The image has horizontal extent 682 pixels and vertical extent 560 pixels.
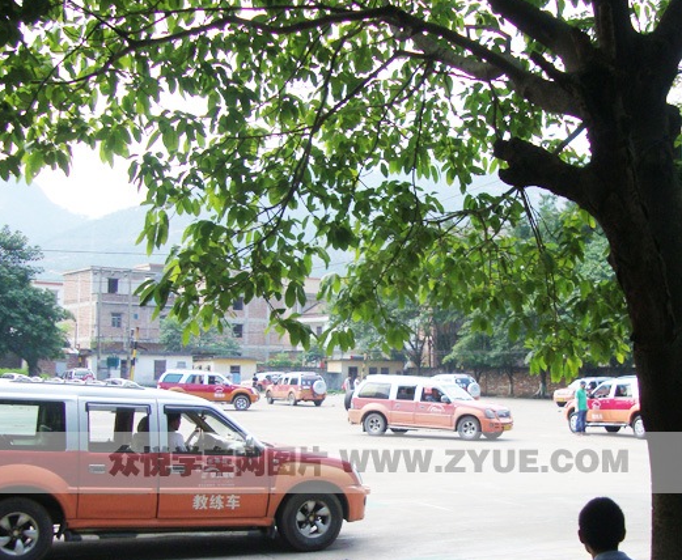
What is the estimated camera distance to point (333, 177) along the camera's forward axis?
21.0ft

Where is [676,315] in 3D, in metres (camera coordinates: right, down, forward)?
(1.31, 0.14, 3.53)

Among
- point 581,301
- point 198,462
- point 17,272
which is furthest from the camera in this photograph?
point 17,272

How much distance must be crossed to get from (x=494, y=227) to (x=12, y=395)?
5379 mm

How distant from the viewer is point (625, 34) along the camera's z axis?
12.6 ft

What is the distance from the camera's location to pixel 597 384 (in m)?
31.2

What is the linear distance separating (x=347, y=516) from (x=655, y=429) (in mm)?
7235

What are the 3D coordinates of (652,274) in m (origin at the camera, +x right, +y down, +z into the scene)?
(1.18, -0.02, 3.42)

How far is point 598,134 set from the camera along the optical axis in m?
3.64

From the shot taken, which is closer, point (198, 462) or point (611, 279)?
point (611, 279)

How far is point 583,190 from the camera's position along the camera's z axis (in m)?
3.65

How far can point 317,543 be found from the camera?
33.5 ft

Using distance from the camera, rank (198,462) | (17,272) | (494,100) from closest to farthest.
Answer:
(494,100), (198,462), (17,272)

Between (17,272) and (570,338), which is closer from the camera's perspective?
(570,338)

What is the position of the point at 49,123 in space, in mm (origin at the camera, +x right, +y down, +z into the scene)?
(-2028, -1082, 6494)

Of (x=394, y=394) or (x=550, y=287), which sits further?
(x=394, y=394)

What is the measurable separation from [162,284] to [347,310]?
153 cm

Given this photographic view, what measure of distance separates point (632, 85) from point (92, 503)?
7284 millimetres

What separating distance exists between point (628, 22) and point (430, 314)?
203 ft

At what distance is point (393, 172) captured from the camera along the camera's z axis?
24.1 feet

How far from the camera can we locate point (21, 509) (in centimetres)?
903

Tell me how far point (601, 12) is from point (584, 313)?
2313 millimetres

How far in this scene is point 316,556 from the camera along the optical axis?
9968mm
